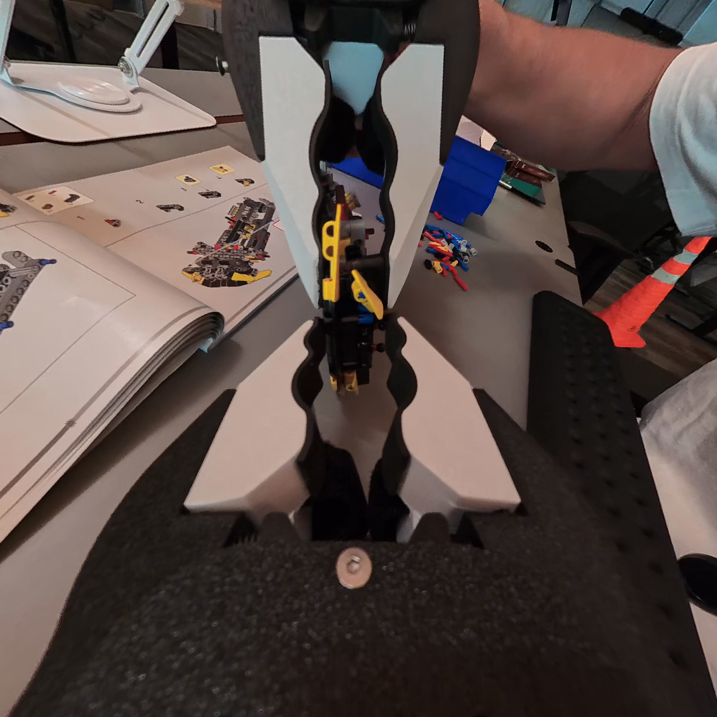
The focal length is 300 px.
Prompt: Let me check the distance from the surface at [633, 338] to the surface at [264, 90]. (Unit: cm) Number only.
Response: 255.7

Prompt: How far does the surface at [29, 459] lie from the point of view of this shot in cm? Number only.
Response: 12.5

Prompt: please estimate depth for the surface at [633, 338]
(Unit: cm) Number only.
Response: 192.9

